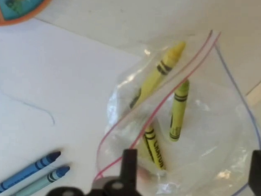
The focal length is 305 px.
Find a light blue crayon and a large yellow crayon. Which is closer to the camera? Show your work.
Light blue crayon: pixel (35, 187), depth ~ 28.4 cm
Large yellow crayon: pixel (157, 75), depth ~ 21.3 cm
Depths: 21.3 < 28.4
Closer: large yellow crayon
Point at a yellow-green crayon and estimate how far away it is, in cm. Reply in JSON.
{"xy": [179, 110], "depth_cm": 22.6}
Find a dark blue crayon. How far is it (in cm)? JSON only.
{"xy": [27, 172], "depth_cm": 26.7}
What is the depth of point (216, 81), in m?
0.220
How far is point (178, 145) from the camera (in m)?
0.261
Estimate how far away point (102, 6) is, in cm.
17.8
